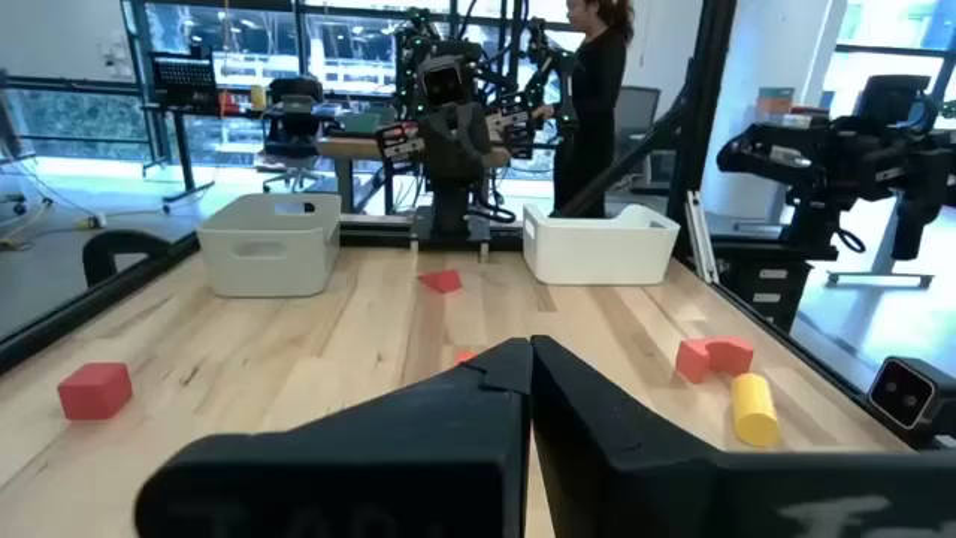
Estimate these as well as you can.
Moving leftward in the image from the red block located at (94,390), is the gripper heading away from or toward the orange block located at (708,356)? away from
Suppose another picture is butted against this photo's right edge. Is the orange block located at (708,356) nearer that shared border than the opposite edge? yes
The red block located at (94,390) never gets reached by a sideways scan starting at the image centre if the scan goes which way, right or left? right
